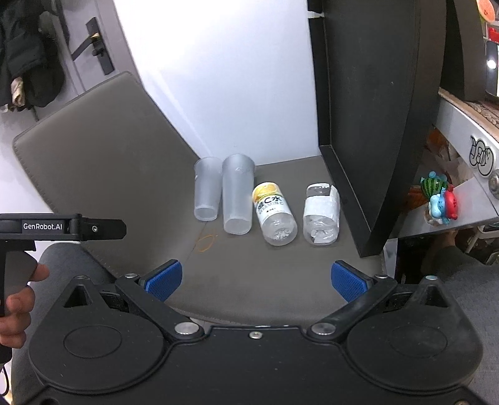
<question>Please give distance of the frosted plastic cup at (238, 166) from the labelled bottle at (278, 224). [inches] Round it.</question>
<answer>About 7 in</answer>
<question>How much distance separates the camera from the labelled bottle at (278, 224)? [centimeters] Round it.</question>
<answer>About 37 cm</answer>
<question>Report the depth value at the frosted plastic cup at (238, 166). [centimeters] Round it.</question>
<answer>About 49 cm</answer>
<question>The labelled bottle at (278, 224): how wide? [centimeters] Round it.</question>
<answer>About 5 cm</answer>
